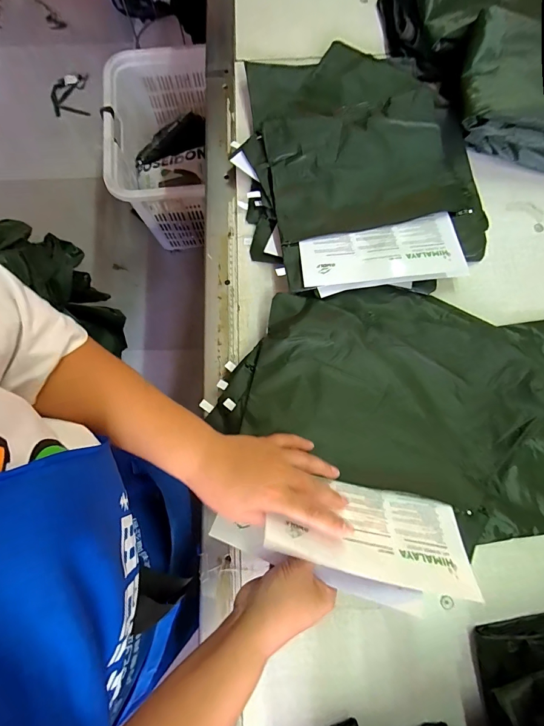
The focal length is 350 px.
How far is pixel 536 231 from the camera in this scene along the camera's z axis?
1.772ft

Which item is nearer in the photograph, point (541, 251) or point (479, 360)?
point (479, 360)

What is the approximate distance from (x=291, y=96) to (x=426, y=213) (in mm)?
331

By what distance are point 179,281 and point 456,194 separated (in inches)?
44.68

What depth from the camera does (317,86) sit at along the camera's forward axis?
0.605 m

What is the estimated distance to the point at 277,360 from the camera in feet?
1.438

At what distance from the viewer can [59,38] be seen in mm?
1807

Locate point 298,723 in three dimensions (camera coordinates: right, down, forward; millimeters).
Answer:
(29, 395, 384)

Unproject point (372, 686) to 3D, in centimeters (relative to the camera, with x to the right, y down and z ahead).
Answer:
(11.1, 35.8, 38.8)

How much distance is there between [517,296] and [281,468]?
44.3cm

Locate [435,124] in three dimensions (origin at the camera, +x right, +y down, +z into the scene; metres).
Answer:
(0.254, -0.371, 0.546)

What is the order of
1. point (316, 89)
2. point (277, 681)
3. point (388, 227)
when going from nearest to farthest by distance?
point (277, 681) < point (388, 227) < point (316, 89)

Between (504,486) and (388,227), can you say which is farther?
(388,227)

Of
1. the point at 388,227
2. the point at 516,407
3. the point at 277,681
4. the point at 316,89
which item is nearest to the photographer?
the point at 277,681

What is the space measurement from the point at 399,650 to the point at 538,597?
17.8 cm

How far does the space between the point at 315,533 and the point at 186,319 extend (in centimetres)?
116.3

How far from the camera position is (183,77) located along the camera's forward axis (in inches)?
52.29

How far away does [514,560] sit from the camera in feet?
1.394

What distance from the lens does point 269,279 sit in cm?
51.9

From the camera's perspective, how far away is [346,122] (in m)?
0.541

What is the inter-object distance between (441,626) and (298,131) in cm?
68.2

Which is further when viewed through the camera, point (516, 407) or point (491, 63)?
point (491, 63)

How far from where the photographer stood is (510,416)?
1.445ft
